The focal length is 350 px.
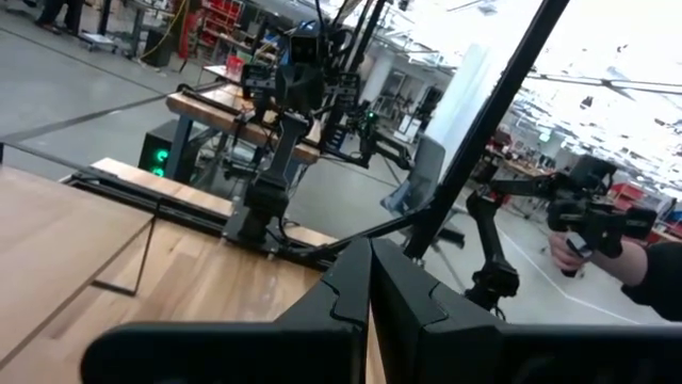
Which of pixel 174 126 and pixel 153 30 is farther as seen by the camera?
pixel 153 30

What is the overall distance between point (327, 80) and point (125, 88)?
14.213ft

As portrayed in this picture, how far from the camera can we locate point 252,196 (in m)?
0.742

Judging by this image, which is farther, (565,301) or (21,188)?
(565,301)

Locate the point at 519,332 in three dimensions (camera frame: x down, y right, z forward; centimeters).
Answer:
(1.4, 1.8, 3.5)

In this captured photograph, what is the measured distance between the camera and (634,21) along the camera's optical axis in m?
3.656

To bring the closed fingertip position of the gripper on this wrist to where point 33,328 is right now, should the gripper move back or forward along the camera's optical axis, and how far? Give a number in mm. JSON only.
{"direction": "forward", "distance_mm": 168}

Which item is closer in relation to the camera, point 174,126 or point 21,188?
point 21,188

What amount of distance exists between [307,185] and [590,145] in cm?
389.7

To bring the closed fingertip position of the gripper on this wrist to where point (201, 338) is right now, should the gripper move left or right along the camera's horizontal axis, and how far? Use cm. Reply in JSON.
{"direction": "left", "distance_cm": 2.4}

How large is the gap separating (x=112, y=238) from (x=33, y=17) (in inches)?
248.35

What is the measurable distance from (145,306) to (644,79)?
17.446ft

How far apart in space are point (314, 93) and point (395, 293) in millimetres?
523

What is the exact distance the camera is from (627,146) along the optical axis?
4.425 meters

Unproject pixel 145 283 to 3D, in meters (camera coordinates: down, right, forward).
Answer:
(0.143, -0.321, 0.556)

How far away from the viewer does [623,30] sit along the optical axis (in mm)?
3746

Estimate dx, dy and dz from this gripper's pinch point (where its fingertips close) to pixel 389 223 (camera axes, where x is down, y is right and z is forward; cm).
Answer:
(4.5, 9.4, 67.3)

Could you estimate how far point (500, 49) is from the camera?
150.95 inches

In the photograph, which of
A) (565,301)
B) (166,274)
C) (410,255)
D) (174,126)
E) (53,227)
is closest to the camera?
(53,227)

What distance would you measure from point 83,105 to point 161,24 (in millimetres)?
2552

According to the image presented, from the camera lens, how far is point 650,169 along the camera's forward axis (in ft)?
14.418

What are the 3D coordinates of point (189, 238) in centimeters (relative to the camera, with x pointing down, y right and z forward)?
(8.9, -31.6, 70.5)

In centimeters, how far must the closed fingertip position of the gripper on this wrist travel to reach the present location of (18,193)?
49.2

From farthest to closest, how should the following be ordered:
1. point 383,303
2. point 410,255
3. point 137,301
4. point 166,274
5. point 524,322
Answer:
point 524,322 → point 410,255 → point 166,274 → point 137,301 → point 383,303

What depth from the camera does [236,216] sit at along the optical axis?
2.640 feet

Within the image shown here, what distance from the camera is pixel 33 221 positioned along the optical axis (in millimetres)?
375

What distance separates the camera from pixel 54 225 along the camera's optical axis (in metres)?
0.383
